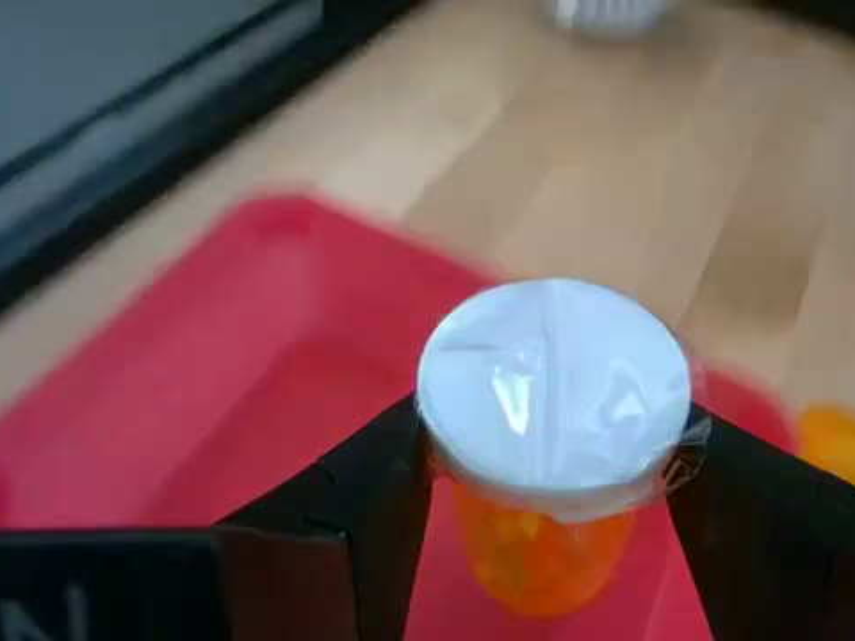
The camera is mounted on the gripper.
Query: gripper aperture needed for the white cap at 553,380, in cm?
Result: The white cap at 553,380 has a width of 4.4 cm.
